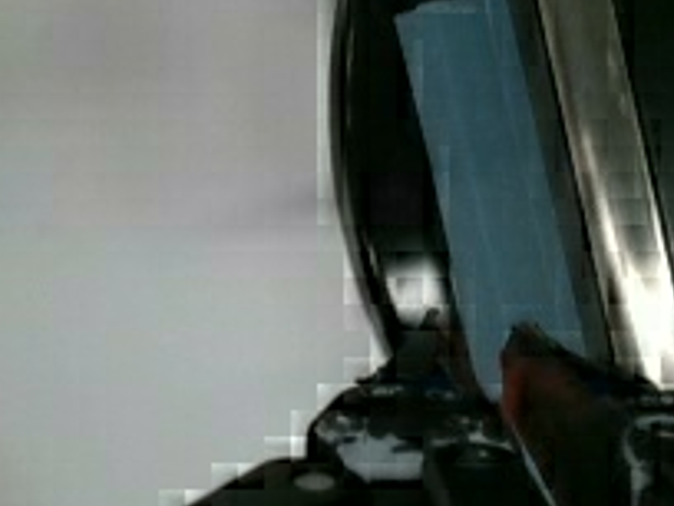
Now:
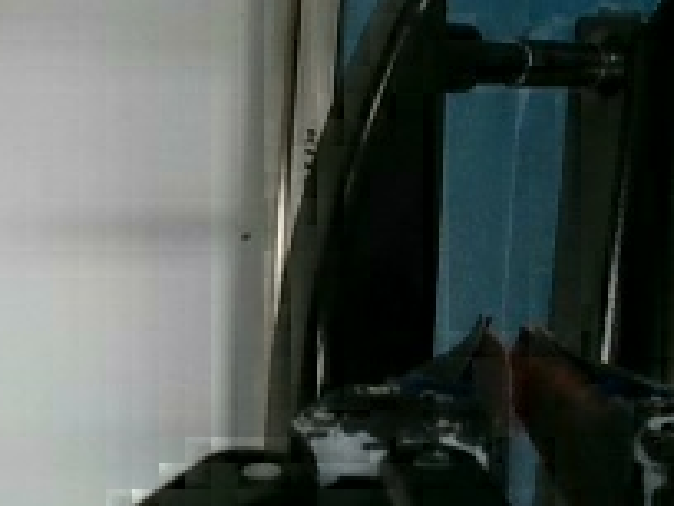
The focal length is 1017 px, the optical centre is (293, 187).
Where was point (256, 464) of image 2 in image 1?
on the gripper
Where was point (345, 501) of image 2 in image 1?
on the gripper
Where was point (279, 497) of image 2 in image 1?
on the gripper
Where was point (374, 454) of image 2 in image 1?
on the gripper
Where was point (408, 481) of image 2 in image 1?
on the gripper
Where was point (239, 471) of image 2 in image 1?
on the gripper
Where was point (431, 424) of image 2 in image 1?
on the gripper
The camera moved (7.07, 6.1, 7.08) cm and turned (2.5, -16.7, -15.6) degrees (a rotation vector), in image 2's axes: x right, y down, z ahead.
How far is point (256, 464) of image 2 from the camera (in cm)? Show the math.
Same point in image 1: it moves with the camera, so can't triangulate
Estimated depth ~ 11.1 cm
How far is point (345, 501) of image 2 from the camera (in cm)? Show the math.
Same point in image 1: it moves with the camera, so can't triangulate
Estimated depth ~ 11.2 cm
